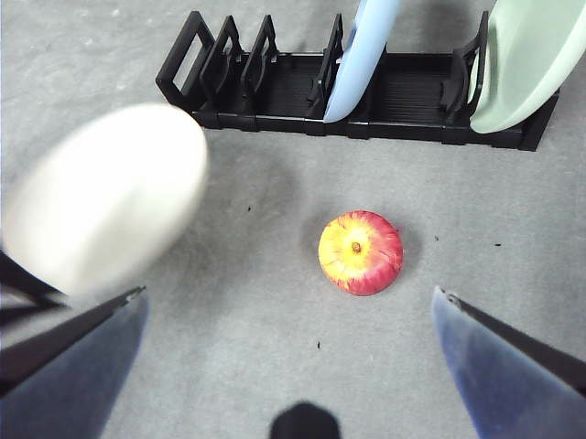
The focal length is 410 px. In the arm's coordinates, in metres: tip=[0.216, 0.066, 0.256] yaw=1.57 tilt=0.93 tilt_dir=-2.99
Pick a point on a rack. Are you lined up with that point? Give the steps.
Rack: pixel (276, 87)
Spot straight below the gripper: (353, 402)
Gap right in the picture ≈ -0.074 m
Gap up in the picture ≈ 0.362 m
Picture right, in the arm's axes = (cos(yaw), sin(yaw)) = (cos(1.57), sin(1.57)) = (0.001, 1.000)
Picture up, in the arm's axes = (-sin(yaw), cos(yaw)) = (-1.000, 0.001)
Move = gap right × picture right + gap up × picture up = -0.074 × (0.001, 1.000) + 0.362 × (-1.000, 0.001) = (-0.362, -0.074) m
New position = tip + move = (0.216, 0.066) + (-0.362, -0.074) = (-0.146, -0.008) m
Distance to move = √((-0.362)² + (-0.074)²) = 0.369 m
Lined up (within 0.02 m)? 0.369 ≥ 0.02, so no
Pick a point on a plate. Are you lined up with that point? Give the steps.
Plate: pixel (105, 210)
Spot straight below the gripper: (353, 402)
Gap right in the picture ≈ -0.192 m
Gap up in the picture ≈ 0.138 m
Picture right, in the arm's axes = (cos(yaw), sin(yaw)) = (cos(1.57), sin(1.57)) = (0.001, 1.000)
Picture up, in the arm's axes = (-sin(yaw), cos(yaw)) = (-1.000, 0.001)
Move = gap right × picture right + gap up × picture up = -0.192 × (0.001, 1.000) + 0.138 × (-1.000, 0.001) = (-0.138, -0.192) m
New position = tip + move = (0.216, 0.066) + (-0.138, -0.192) = (0.078, -0.126) m
Distance to move = √((-0.138)² + (-0.192)²) = 0.236 m
Lined up (within 0.02 m)? 0.236 ≥ 0.02, so no
